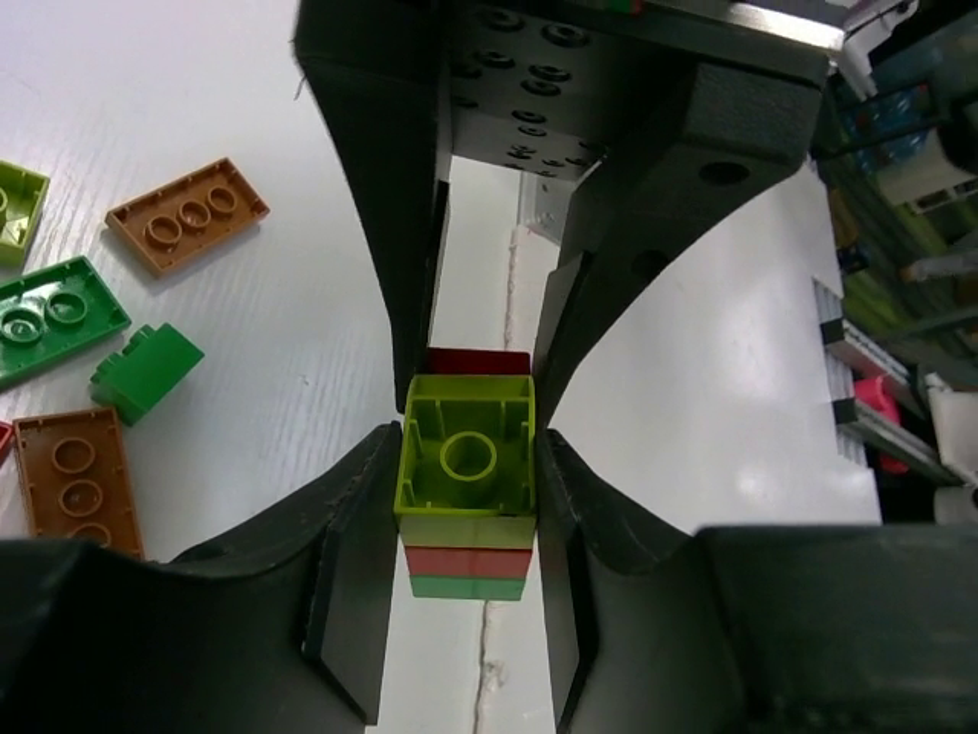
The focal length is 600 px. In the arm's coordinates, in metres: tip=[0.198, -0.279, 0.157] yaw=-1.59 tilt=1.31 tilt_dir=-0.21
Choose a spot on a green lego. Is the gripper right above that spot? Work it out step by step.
Green lego: pixel (130, 381)
Going straight down, the gripper lands at: (467, 442)
Gap right in the picture ≈ -0.066 m
Gap up in the picture ≈ 0.039 m
Picture right, in the arm's axes = (cos(yaw), sin(yaw)) = (cos(-1.59), sin(-1.59)) = (-0.019, -1.000)
Picture up, in the arm's axes = (-sin(yaw), cos(yaw)) = (1.000, -0.019)
Move = gap right × picture right + gap up × picture up = -0.066 × (-0.019, -1.000) + 0.039 × (1.000, -0.019) = (0.040, 0.065) m
Target = tip + move = (0.198, -0.279) + (0.040, 0.065) = (0.238, -0.214) m
Length of the move = √(0.040² + 0.065²) = 0.076 m
Lined up (within 0.02 m)? 0.076 ≥ 0.02, so no
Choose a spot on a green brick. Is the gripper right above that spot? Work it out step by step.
Green brick: pixel (19, 222)
Going straight down, the gripper lands at: (467, 442)
Gap right in the picture ≈ -0.112 m
Gap up in the picture ≈ 0.095 m
Picture right, in the arm's axes = (cos(yaw), sin(yaw)) = (cos(-1.59), sin(-1.59)) = (-0.019, -1.000)
Picture up, in the arm's axes = (-sin(yaw), cos(yaw)) = (1.000, -0.019)
Move = gap right × picture right + gap up × picture up = -0.112 × (-0.019, -1.000) + 0.095 × (1.000, -0.019) = (0.097, 0.110) m
Target = tip + move = (0.198, -0.279) + (0.097, 0.110) = (0.295, -0.169) m
Length of the move = √(0.097² + 0.110²) = 0.147 m
Lined up (within 0.02 m)? 0.147 ≥ 0.02, so no
